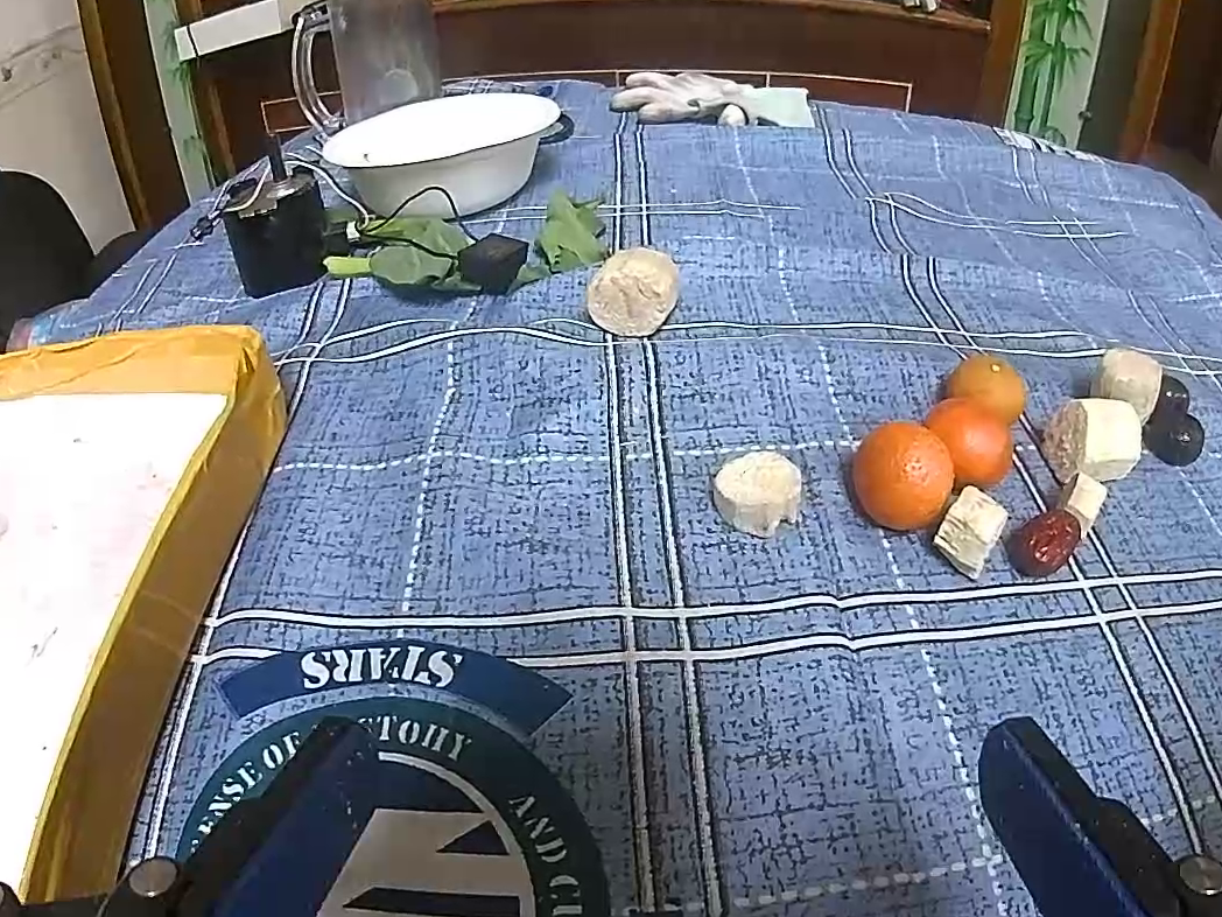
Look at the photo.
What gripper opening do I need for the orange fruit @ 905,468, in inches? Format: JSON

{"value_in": 1.3}

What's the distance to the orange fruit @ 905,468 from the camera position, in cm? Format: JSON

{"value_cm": 21.9}

